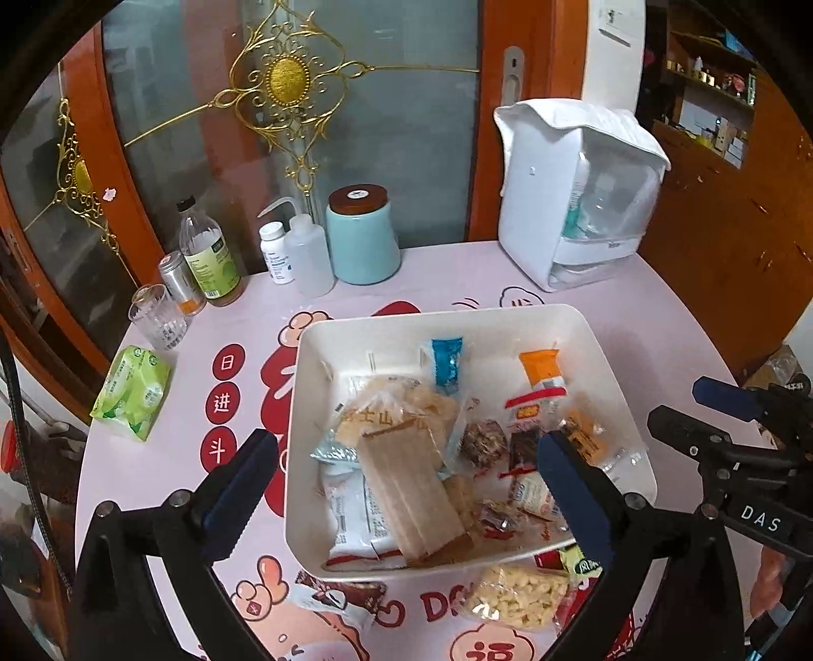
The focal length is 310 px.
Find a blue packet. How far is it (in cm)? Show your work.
Pixel: (448, 362)
Edge pixels: (447, 339), (447, 393)
Apparent size = 393 - 339 = 54 px
Physical size ≈ 5.9 cm
Depth = focal length × physical size / apparent size = 310 × 5.9 / 54 = 33.9 cm
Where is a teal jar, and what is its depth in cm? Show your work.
Pixel: (362, 237)
Edge pixels: (327, 241), (393, 228)
Apparent size = √((393 - 327)² + (241 - 228)²) = 67 px
Physical size ≈ 9.6 cm
Depth = focal length × physical size / apparent size = 310 × 9.6 / 67 = 44.4 cm
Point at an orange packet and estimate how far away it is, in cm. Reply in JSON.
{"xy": [541, 367], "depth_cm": 34.8}
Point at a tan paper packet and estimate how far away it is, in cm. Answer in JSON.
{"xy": [407, 496], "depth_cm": 22.3}
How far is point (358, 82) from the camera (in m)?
0.330
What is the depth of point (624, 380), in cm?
35.3
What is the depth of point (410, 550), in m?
0.198
